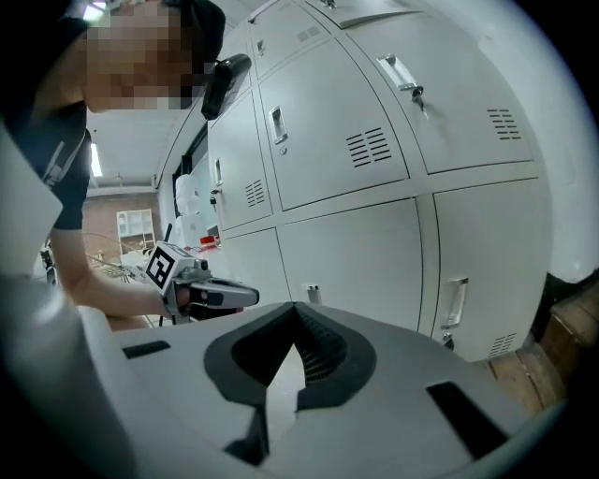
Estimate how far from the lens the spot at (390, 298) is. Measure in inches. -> 8.9 in
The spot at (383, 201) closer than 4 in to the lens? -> no
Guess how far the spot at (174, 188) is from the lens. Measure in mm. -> 2550 mm
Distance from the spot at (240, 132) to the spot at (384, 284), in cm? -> 55.6 cm
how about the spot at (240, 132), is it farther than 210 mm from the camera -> yes
